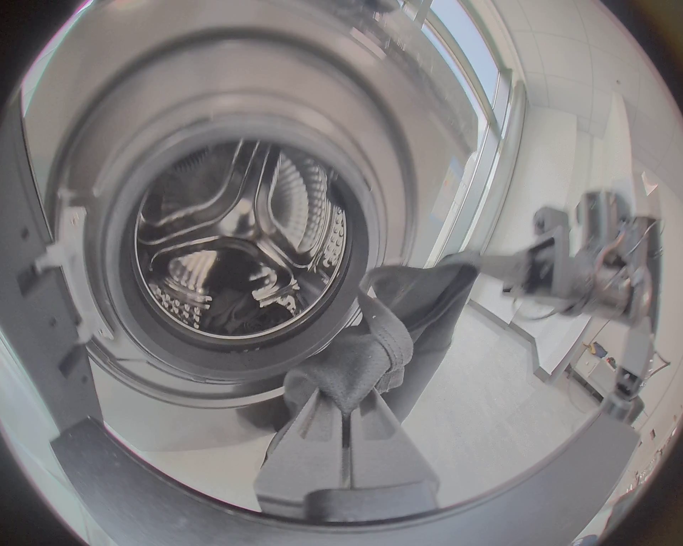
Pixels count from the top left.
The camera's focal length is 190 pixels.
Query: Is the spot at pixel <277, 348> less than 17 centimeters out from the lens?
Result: Nope
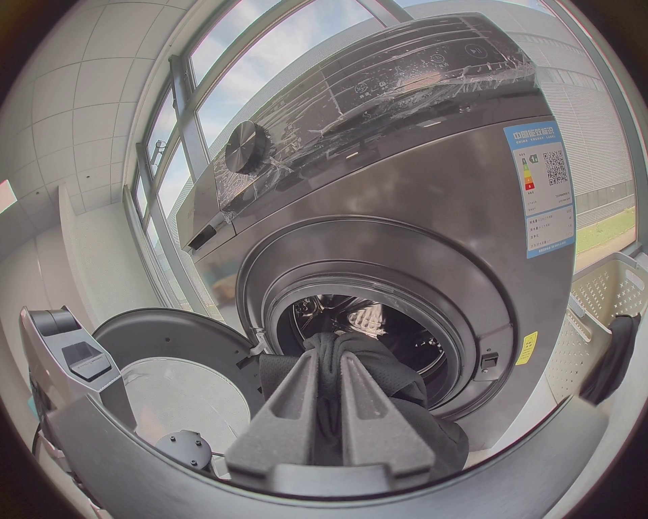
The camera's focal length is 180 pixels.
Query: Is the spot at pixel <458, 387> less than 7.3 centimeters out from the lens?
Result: Nope
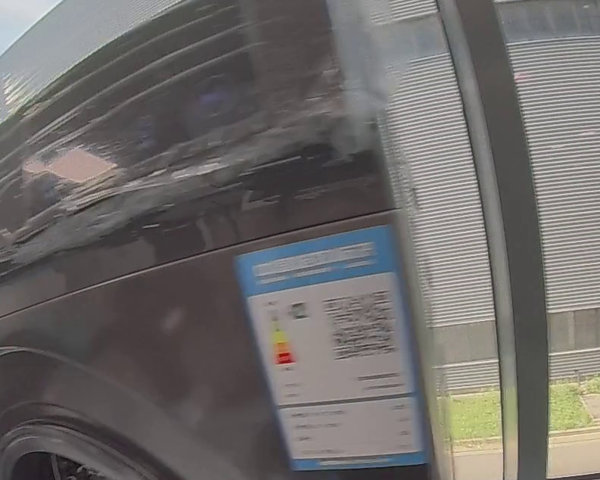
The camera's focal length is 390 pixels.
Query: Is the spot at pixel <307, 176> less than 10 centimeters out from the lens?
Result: Nope
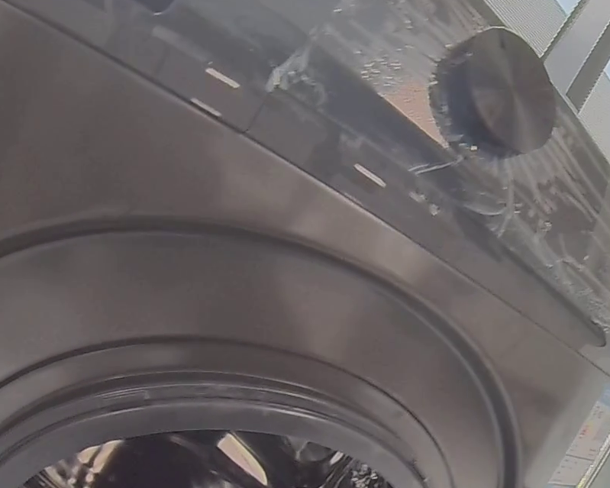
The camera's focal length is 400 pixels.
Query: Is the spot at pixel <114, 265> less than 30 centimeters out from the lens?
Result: Yep
